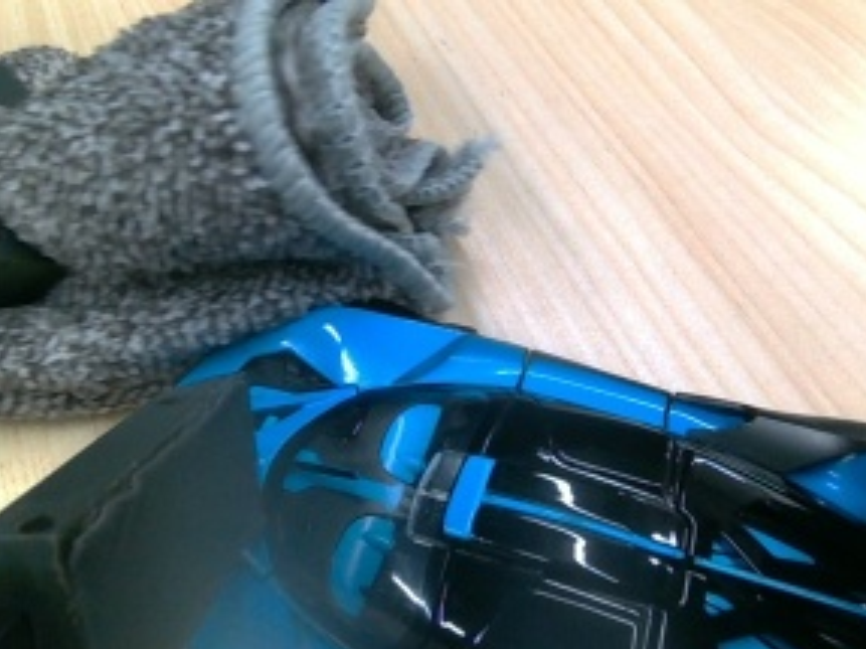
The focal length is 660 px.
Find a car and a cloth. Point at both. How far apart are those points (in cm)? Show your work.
Car: at (565, 544), depth: about 8.2 cm
Cloth: at (206, 167), depth: about 9.5 cm
Gap across the image: about 7.2 cm
Depth gap = 9.5 - 8.2 = 1.3 cm
Total distance = sqrt(gap across the image^2 + depth gap^2) = sqrt(7.2^2 + 1.3^2) = 7.3 cm
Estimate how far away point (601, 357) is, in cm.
13.8
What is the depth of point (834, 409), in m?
0.13
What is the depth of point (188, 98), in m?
0.09
